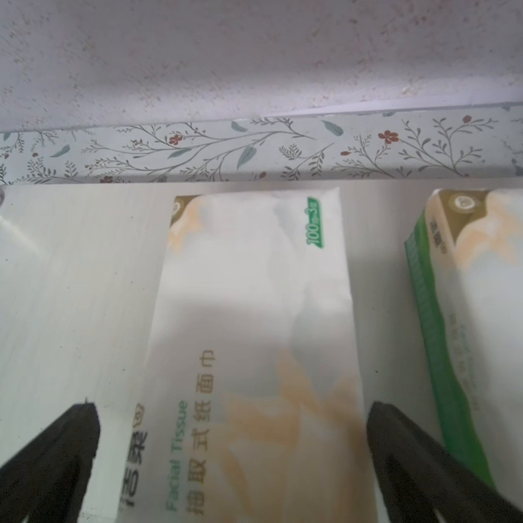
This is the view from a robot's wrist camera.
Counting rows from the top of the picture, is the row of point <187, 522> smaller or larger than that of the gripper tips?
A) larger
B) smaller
A) larger
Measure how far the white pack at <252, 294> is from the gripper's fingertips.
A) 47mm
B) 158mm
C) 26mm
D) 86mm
A) 47mm
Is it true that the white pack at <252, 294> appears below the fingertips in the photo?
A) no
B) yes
A) no
